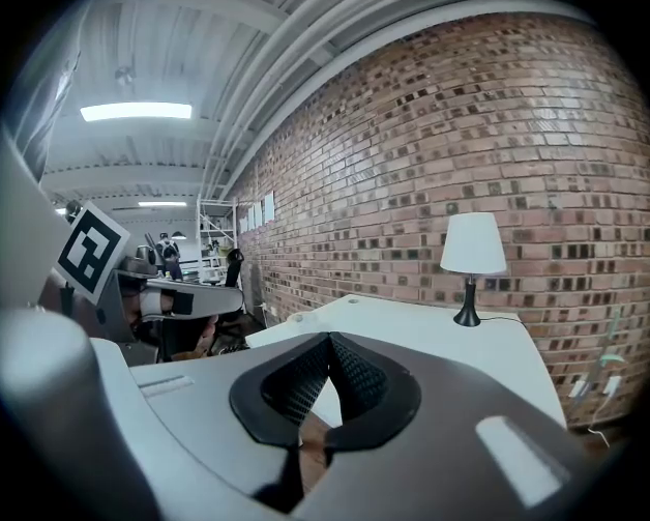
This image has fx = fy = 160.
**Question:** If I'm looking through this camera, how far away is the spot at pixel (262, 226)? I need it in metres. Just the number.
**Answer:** 1.64

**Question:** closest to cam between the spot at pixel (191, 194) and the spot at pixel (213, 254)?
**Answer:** spot at pixel (213, 254)

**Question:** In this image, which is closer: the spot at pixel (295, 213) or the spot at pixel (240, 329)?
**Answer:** spot at pixel (295, 213)

